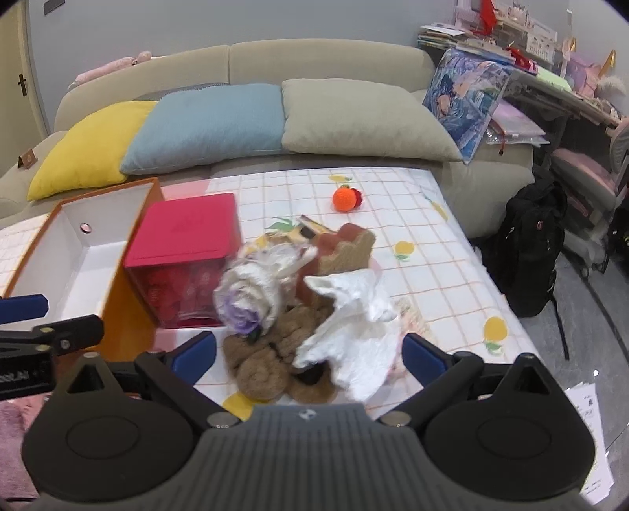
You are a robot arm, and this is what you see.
(1) What's the actual width across the orange crocheted ball? Use a full sentence.
Solution: For the orange crocheted ball, the width is 4.4 cm.
(2) What's farther from the viewpoint: the red lid or the orange-rimmed storage box? Use a full sentence.
Solution: Depth comparison of the red lid and the orange-rimmed storage box: the farther is the orange-rimmed storage box.
(3) Tell me the distance between the red lid at (191, 229) and the orange-rimmed storage box at (70, 263). Use a full sentence.
Solution: The 3D distance between the red lid at (191, 229) and the orange-rimmed storage box at (70, 263) comes to 31.8 cm.
